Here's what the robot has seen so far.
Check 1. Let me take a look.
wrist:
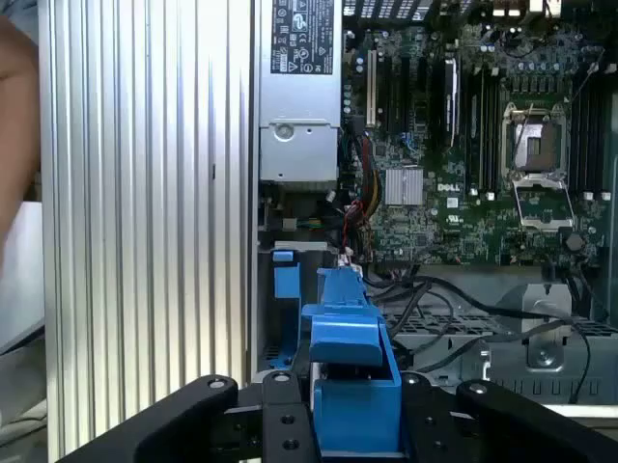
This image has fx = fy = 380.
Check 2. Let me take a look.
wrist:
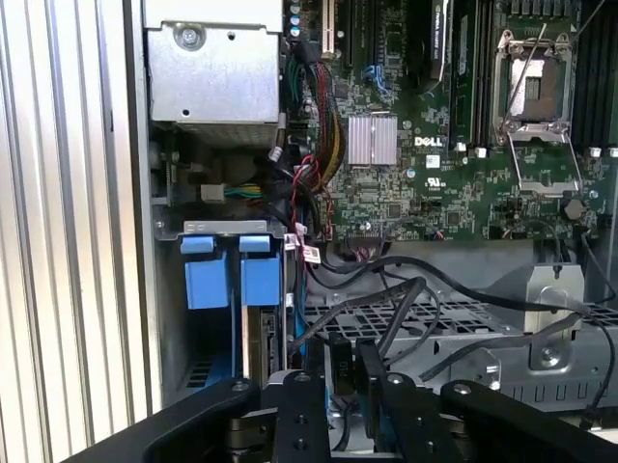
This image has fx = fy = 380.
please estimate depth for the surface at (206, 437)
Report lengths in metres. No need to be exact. Roughly 0.09 m from the viewpoint.
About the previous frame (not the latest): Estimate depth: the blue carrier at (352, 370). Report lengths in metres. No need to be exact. It's about 0.11 m away.
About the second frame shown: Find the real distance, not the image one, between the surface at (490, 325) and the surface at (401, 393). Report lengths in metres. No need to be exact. That's roughly 0.24 m.
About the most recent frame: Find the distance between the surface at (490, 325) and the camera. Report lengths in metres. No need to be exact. It's about 0.31 m away.
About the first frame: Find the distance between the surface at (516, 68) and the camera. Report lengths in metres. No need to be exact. I'd say 0.44 m.
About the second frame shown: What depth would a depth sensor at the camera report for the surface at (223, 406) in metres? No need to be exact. About 0.10 m.
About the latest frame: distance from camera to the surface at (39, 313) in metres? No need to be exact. About 0.35 m from the camera.
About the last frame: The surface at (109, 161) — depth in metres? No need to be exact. The camera is 0.35 m from the surface at (109, 161).
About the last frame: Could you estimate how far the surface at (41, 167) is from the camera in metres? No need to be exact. It's roughly 0.34 m from the lens.
